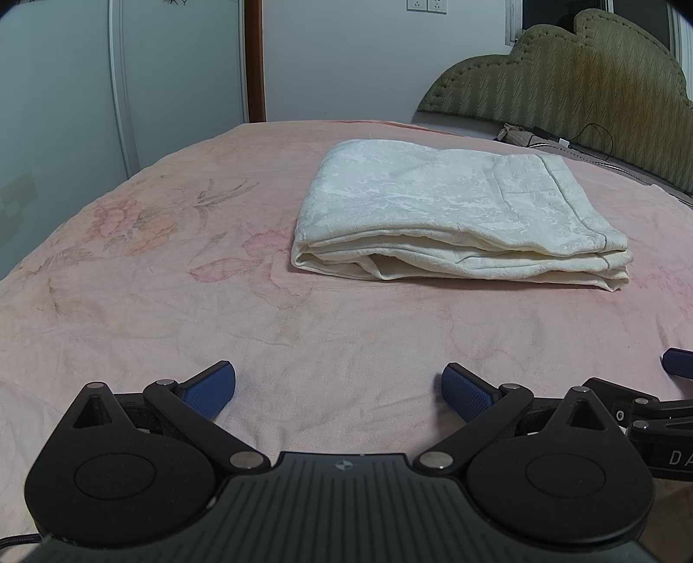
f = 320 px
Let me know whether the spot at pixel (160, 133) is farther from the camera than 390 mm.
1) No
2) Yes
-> 2
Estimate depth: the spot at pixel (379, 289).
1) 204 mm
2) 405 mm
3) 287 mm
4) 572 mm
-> 1
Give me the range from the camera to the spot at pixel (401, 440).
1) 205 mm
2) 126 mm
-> 2
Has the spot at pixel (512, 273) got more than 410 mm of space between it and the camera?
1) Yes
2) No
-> 2
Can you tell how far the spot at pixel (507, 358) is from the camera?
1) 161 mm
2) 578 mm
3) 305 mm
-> 1
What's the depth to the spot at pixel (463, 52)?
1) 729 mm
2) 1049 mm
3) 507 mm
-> 2
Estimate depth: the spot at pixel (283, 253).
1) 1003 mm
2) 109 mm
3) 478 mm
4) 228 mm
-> 4
